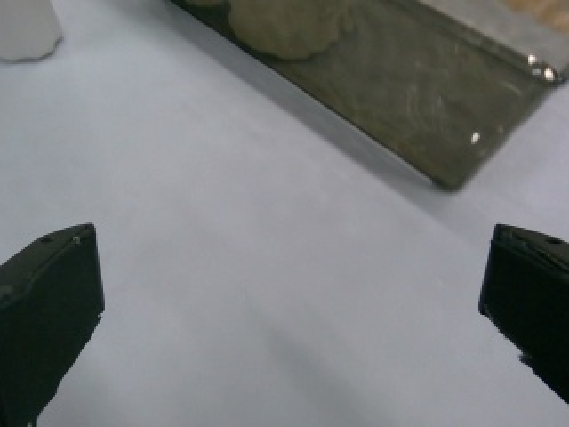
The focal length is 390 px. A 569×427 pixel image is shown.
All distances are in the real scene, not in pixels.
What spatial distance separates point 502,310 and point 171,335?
125mm

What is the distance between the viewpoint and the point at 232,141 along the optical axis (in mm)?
218

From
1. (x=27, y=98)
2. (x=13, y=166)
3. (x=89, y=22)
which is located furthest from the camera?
(x=89, y=22)

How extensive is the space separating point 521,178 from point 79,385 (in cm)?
24.5

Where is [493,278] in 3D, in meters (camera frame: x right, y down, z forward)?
(0.043, 0.014, 0.084)

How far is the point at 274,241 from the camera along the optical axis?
189mm

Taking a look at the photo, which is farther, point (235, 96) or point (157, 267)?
point (235, 96)

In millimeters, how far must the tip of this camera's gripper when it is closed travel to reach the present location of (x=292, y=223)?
83

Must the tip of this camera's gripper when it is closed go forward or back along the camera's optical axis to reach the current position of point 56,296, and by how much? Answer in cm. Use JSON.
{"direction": "back", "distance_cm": 4.7}

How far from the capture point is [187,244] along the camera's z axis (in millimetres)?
183

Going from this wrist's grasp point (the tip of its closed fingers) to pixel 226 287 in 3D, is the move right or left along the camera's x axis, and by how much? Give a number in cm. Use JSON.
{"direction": "left", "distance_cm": 2.7}

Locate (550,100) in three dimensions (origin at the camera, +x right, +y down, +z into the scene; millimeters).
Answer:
(173, -74, 265)

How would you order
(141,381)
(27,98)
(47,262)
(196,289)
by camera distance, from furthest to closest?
(27,98), (196,289), (141,381), (47,262)

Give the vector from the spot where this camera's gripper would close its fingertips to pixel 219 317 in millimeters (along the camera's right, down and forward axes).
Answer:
(-29, 39, 54)

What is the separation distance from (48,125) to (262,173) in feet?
0.413

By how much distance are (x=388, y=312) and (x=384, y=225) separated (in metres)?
0.045

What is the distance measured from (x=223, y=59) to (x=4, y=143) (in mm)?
140

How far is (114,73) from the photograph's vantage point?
237 mm

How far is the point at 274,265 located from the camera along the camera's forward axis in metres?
0.182

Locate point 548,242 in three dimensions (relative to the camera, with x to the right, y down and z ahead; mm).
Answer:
(50, 6, 77)

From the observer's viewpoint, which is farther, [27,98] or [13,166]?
[27,98]

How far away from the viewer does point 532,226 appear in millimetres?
211

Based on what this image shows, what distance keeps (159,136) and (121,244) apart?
0.069 metres

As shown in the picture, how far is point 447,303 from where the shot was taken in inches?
7.21

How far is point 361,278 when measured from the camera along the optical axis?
185 mm

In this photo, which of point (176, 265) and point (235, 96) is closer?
point (176, 265)

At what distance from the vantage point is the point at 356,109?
0.729 feet
